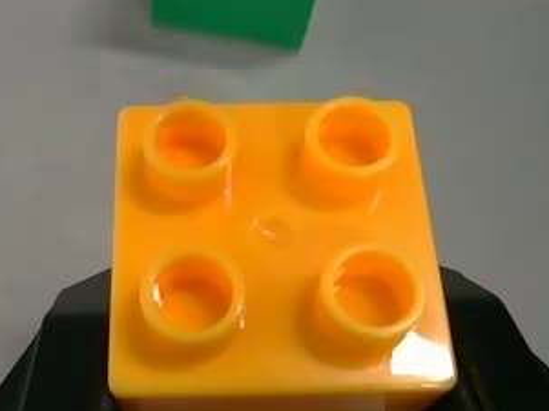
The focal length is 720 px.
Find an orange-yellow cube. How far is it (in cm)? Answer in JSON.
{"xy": [279, 316], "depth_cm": 7.1}
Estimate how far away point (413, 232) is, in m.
0.07
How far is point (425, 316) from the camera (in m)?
0.07
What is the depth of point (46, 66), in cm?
14.6
